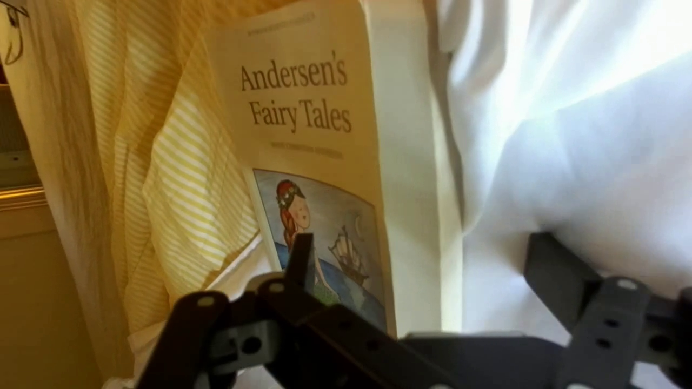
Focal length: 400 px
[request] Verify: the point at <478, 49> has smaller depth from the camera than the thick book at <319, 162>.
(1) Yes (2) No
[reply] 1
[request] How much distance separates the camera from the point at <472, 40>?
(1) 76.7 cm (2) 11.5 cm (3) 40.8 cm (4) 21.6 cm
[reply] 2
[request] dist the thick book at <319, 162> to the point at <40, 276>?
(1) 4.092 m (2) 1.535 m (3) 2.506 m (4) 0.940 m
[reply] 2
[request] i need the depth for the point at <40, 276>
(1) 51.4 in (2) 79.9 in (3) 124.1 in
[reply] 1
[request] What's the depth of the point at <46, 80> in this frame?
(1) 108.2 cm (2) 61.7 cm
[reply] 1
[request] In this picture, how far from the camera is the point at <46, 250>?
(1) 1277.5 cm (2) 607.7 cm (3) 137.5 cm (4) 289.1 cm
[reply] 3
